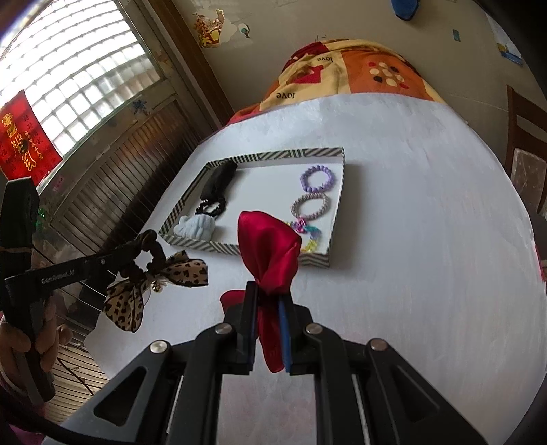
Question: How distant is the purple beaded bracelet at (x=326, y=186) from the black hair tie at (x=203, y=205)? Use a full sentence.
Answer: The vector from the black hair tie at (x=203, y=205) to the purple beaded bracelet at (x=326, y=186) has a length of 24.9 cm.

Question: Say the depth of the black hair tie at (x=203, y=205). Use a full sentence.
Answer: Measured from the camera, the black hair tie at (x=203, y=205) is 42.6 cm away.

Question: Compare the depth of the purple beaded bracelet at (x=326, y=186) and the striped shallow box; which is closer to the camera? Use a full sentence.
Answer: For the purple beaded bracelet at (x=326, y=186) versus the striped shallow box, closer to the camera is the striped shallow box.

